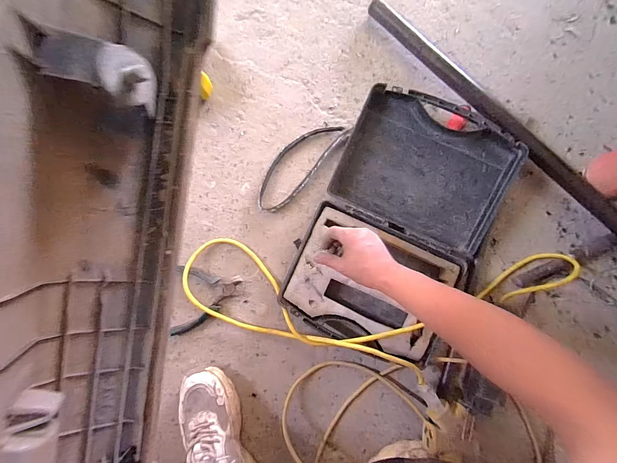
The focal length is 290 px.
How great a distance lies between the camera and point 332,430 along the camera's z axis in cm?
54.7

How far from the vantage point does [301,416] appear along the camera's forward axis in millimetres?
547

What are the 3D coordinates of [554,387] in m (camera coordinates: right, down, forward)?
(0.209, 0.133, 0.243)

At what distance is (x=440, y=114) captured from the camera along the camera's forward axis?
0.58 metres

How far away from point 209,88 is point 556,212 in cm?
73.9

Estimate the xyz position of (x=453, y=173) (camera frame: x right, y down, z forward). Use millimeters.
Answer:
(274, -109, 539)

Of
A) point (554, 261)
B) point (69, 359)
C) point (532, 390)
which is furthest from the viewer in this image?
point (554, 261)

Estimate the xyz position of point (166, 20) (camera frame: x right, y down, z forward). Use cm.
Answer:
(-6.8, -10.1, 13.7)

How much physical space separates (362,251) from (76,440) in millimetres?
339

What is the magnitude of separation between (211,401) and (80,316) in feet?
1.45

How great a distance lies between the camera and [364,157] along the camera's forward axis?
1.803 feet

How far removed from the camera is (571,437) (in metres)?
0.22

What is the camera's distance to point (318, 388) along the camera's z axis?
0.55 meters

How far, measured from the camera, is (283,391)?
1.817 feet

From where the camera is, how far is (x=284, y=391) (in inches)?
21.83

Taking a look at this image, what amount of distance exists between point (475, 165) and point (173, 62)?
54.4 cm

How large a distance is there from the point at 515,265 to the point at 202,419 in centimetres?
64.4

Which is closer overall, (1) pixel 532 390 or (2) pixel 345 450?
(1) pixel 532 390

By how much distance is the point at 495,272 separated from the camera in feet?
1.82

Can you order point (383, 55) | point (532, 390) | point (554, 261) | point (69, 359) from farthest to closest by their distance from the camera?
point (383, 55), point (554, 261), point (532, 390), point (69, 359)

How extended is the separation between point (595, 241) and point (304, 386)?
2.086 ft

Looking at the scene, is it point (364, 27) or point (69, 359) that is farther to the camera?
point (364, 27)

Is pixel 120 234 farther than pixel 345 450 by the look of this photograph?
No
